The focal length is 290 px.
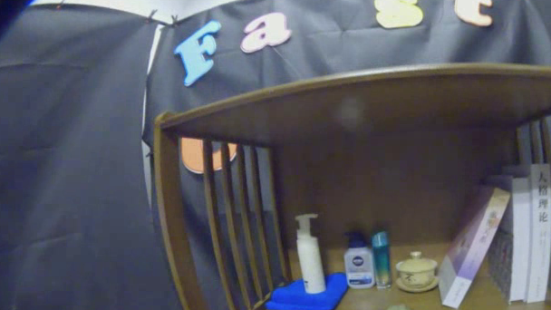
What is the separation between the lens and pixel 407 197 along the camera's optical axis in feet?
1.813

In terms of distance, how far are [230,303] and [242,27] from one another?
122.7 centimetres

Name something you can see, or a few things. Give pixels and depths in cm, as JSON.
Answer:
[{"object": "small bottles", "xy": [368, 260], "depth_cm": 53.5}]

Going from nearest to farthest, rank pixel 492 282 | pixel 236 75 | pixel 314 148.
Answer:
1. pixel 492 282
2. pixel 314 148
3. pixel 236 75

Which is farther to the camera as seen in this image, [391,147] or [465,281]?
[391,147]

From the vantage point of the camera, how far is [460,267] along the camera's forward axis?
13.93 inches

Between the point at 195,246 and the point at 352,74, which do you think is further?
the point at 195,246

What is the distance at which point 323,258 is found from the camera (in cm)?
62.1

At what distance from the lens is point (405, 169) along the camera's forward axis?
56.2cm

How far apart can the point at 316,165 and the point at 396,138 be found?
7.42 inches

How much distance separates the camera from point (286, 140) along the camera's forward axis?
0.609 meters

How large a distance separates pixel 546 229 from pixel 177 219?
552 mm

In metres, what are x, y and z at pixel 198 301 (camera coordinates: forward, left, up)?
(0.377, 0.133, -0.232)

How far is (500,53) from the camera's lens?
2.684 ft

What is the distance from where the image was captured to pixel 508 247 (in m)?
0.332

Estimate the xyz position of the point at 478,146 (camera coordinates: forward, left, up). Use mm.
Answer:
(496, -404, 38)

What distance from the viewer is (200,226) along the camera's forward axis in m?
1.190

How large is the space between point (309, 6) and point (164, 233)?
3.897ft
